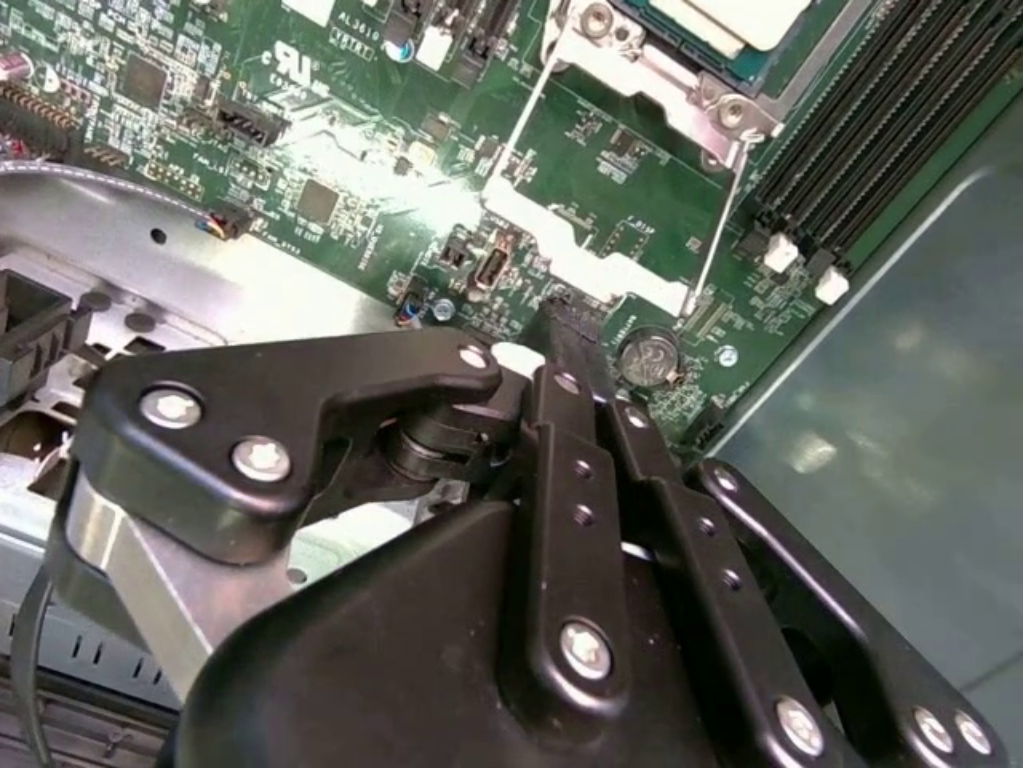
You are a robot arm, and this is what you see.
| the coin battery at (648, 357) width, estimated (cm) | 2 |
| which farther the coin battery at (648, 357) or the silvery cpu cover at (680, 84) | coin battery |
